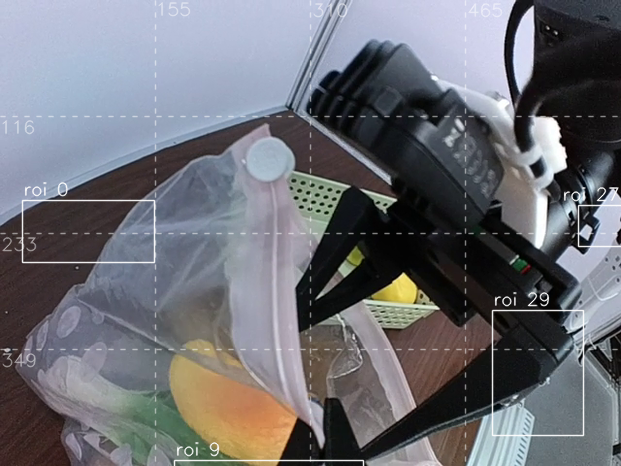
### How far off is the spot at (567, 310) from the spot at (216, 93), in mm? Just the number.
644

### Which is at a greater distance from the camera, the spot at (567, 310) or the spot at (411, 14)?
spot at (411, 14)

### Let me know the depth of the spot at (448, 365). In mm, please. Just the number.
467

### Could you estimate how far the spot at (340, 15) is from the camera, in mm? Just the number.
632

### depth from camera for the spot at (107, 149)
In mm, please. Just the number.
443

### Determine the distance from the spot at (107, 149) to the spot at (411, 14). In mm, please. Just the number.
649

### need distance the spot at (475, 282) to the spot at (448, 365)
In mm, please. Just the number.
431

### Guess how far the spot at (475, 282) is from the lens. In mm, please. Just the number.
106

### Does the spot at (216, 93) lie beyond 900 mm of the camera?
no

